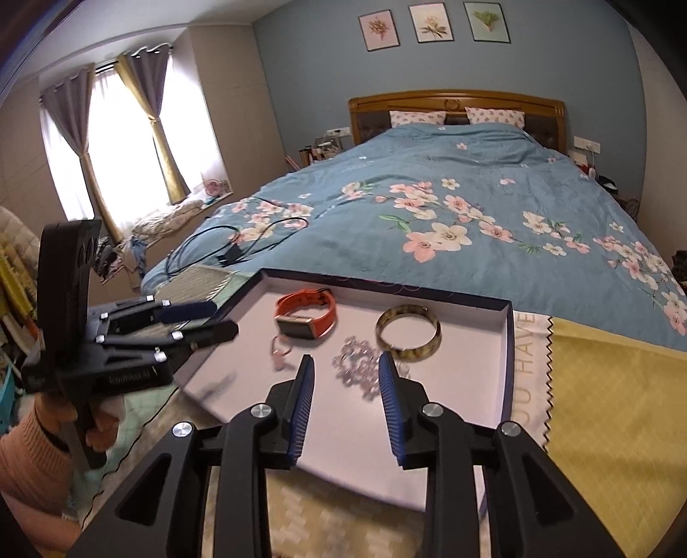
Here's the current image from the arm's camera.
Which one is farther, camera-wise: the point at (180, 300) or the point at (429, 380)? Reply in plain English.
The farther one is the point at (180, 300).
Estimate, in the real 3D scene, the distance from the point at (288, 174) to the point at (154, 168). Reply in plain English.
That's roughly 1.661 m.
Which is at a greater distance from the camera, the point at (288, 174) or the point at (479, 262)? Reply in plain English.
The point at (288, 174) is more distant.
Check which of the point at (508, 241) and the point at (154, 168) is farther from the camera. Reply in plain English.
The point at (154, 168) is farther.
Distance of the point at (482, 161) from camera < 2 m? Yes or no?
Yes.
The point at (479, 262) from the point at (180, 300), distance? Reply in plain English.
Approximately 0.514 m.
